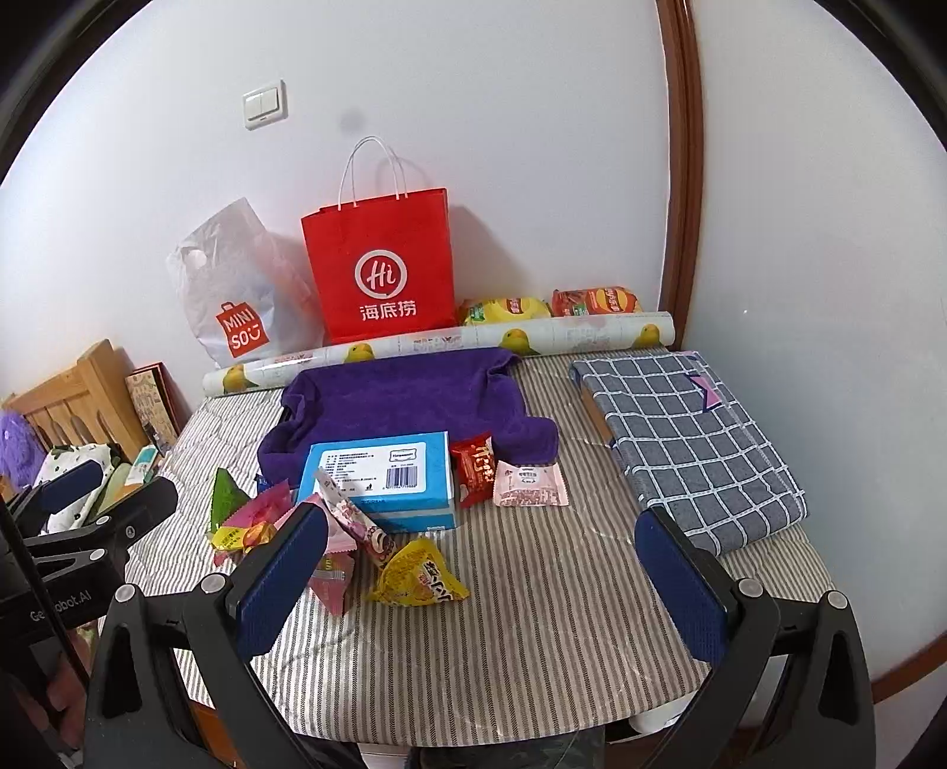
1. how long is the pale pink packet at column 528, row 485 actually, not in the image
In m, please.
0.078 meters
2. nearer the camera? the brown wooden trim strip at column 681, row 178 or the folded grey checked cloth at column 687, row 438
the folded grey checked cloth
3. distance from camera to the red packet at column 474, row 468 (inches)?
14.5 inches
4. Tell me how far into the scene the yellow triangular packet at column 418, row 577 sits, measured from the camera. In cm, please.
27.1 centimeters
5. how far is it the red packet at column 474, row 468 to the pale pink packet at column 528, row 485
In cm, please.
6.0 centimeters
